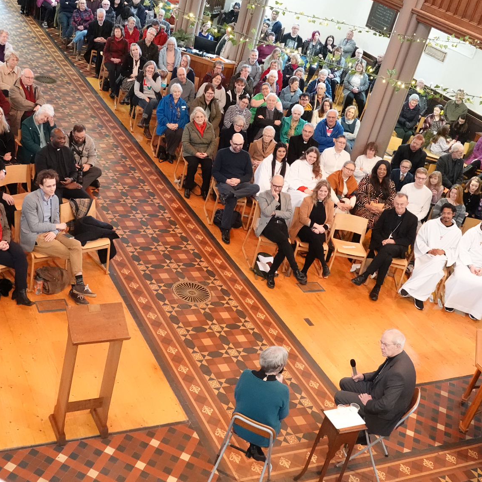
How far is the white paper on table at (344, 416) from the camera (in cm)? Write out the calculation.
Edge pixels: (324, 411), (365, 423)
True size ≈ 30.1 cm
Apparent size = √((365 − 324)² + (423 − 411)²) = 43 px
Focal length ≈ 630 px
Distance from the camera = focal length × true size ÷ apparent size = 630 × 30.1 ÷ 43 = 441.0 cm
